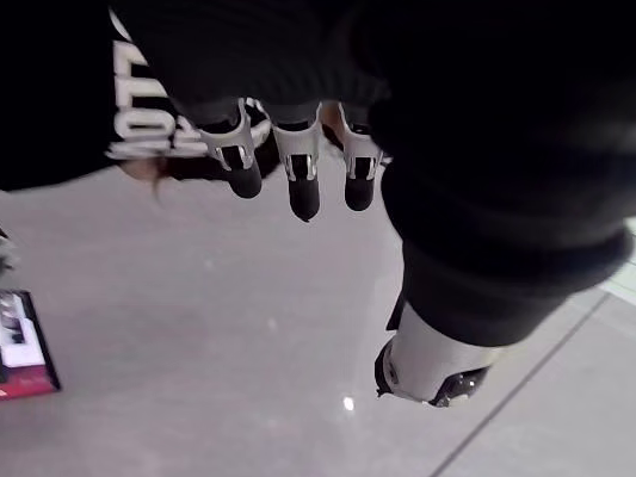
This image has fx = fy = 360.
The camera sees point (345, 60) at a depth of 6.8cm.
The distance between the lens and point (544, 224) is 6.1cm.
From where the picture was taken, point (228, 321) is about 94.1cm away.
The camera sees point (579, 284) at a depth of 6.6cm.
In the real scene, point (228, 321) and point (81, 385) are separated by 32.6cm, point to point.
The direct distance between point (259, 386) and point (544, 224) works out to 79.5cm.
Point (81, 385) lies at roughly 72.7cm from the camera.
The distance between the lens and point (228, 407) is 71.5cm.
